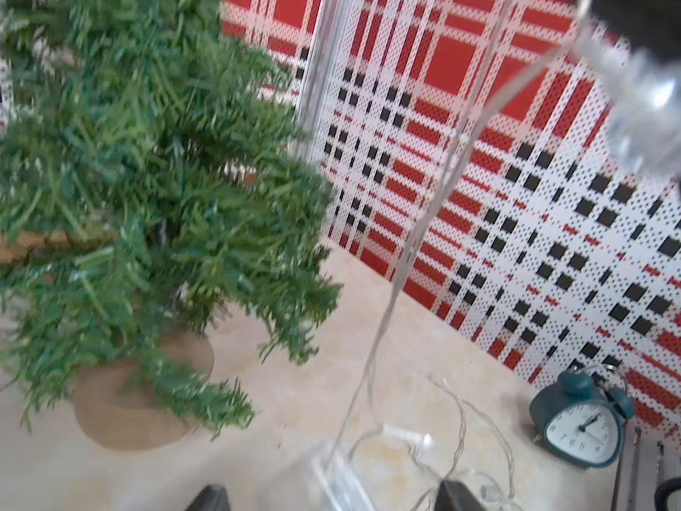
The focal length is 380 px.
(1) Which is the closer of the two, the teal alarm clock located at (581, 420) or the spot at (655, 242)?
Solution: The teal alarm clock located at (581, 420)
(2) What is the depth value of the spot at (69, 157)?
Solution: 0.189m
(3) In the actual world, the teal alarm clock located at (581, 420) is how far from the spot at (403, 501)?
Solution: 0.243m
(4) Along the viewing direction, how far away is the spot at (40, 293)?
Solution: 0.216m
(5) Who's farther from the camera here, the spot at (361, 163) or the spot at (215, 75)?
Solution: The spot at (361, 163)
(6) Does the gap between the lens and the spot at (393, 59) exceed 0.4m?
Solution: Yes
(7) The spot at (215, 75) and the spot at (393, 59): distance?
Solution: 0.575m
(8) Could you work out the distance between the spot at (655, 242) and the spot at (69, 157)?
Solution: 0.643m
